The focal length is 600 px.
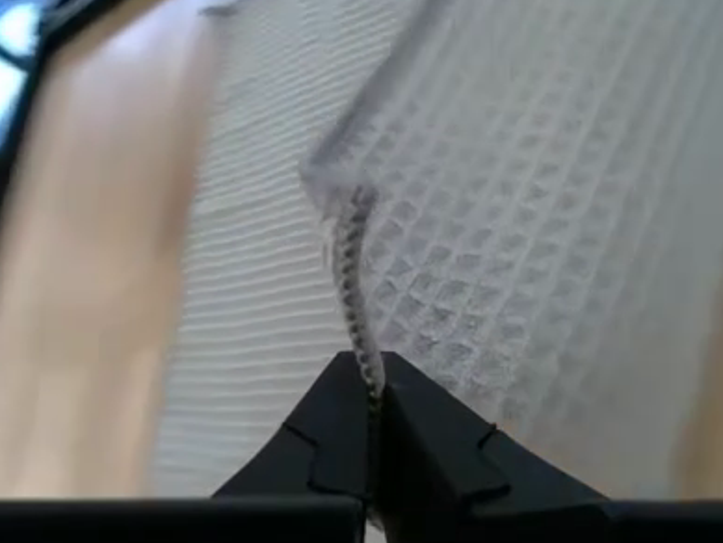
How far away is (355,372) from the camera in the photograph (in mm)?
98

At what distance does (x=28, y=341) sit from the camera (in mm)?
422

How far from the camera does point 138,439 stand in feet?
1.035

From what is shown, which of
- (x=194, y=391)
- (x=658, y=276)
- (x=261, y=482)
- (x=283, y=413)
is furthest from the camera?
(x=194, y=391)

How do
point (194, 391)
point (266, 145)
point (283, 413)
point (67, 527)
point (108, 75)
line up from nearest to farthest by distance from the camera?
point (67, 527), point (283, 413), point (194, 391), point (266, 145), point (108, 75)

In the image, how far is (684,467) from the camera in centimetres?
18.1

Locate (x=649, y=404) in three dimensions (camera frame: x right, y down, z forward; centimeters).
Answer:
(8.5, 4.0, 18.5)

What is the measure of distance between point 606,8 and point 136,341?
0.291m

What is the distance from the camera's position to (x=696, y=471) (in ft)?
0.588

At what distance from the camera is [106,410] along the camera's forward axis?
34.1 cm

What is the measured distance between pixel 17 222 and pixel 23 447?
0.230m

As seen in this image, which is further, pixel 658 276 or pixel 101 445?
pixel 101 445

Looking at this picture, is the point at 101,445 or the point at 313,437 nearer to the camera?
the point at 313,437

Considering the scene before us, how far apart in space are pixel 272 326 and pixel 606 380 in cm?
15.9

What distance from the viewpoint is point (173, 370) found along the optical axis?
321mm

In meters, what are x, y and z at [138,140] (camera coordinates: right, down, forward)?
(-0.169, -0.099, 0.444)

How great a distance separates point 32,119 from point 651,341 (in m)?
0.605

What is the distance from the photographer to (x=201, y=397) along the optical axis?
0.302 m

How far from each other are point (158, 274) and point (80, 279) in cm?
9.2

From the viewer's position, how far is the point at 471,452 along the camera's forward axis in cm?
7.1

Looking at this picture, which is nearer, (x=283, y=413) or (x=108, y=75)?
(x=283, y=413)

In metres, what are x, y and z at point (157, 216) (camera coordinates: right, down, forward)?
(-0.136, -0.036, 0.389)

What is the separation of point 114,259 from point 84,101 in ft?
0.705
